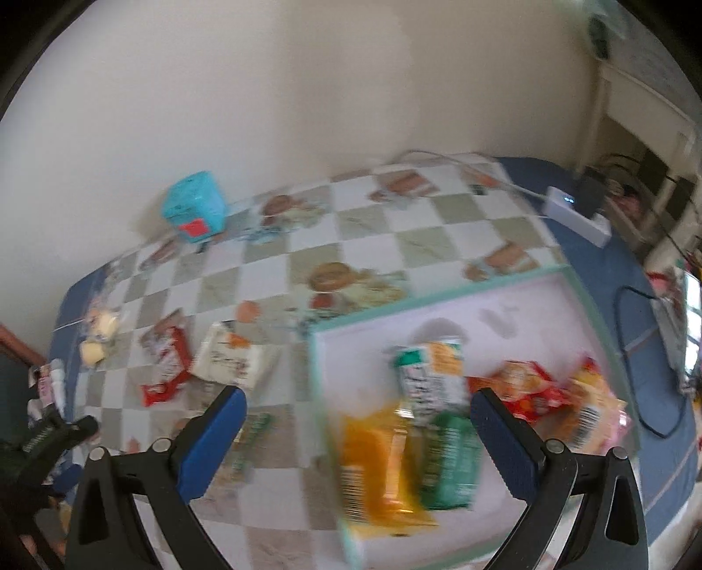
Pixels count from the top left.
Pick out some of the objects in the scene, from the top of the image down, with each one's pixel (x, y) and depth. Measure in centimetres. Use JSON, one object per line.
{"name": "blue tissue box", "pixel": [195, 205], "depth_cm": 31.1}
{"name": "white plastic tray", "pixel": [546, 317], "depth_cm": 23.7}
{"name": "red snack package", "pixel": [173, 365], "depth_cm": 24.3}
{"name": "white green package", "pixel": [431, 379], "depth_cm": 20.1}
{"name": "red snack package", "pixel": [527, 390], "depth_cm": 16.9}
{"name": "green snack package", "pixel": [453, 450], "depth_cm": 16.1}
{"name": "green snack package", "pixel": [233, 469], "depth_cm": 20.6}
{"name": "yellow snack bag", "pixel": [379, 479], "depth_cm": 15.3}

